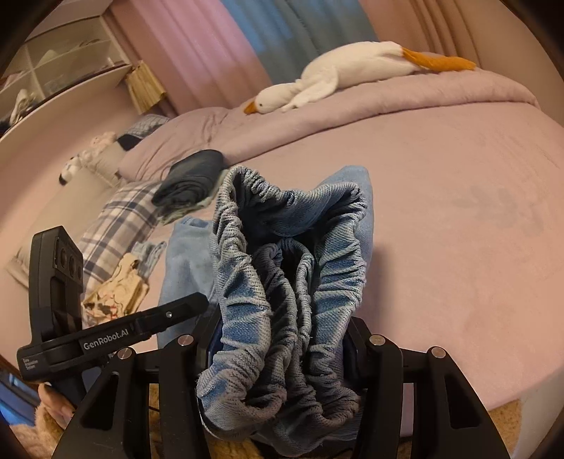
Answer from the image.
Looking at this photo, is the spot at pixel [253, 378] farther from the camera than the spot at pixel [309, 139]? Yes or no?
no

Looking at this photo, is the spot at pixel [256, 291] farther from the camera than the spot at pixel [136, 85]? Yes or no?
no

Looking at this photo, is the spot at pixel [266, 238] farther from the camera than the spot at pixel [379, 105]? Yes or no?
no

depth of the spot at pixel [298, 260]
10.4 cm

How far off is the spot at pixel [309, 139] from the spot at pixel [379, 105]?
23.9 cm

